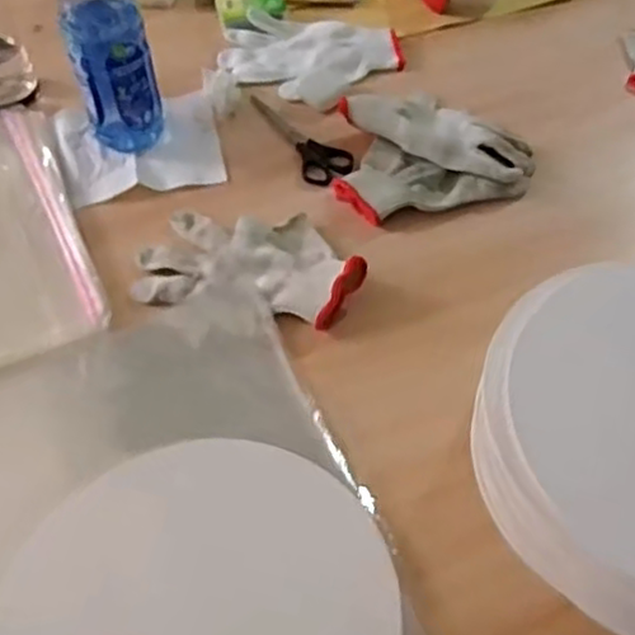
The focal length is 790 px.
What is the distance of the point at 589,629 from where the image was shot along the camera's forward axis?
0.491 meters

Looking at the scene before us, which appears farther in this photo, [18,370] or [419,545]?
[18,370]

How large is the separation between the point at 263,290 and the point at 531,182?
0.284 metres

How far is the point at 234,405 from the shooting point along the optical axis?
1.957 ft

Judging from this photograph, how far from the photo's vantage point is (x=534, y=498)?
482 mm

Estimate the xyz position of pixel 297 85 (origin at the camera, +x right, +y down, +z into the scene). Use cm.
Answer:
(-2.1, -24.1, 81.3)

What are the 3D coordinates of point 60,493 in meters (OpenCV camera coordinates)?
(-0.170, 0.116, 0.558)

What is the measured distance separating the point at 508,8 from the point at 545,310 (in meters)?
0.526

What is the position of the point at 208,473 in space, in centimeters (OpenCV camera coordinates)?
(-7.4, 10.6, 56.6)

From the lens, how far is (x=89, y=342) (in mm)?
636

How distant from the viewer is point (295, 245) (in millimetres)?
685

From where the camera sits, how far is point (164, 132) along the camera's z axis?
2.572 ft

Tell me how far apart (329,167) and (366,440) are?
0.290 metres

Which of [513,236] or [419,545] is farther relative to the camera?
[513,236]

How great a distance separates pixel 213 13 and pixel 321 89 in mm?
191

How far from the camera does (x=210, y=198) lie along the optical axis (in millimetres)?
730

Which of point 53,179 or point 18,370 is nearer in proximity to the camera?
point 18,370

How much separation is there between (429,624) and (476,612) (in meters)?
0.031

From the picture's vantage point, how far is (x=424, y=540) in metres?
0.534

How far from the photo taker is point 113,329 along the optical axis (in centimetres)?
64.4

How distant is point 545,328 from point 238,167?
1.175 feet

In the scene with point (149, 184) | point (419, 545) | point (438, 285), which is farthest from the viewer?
point (149, 184)

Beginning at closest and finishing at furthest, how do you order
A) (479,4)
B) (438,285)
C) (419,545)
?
(419,545), (438,285), (479,4)
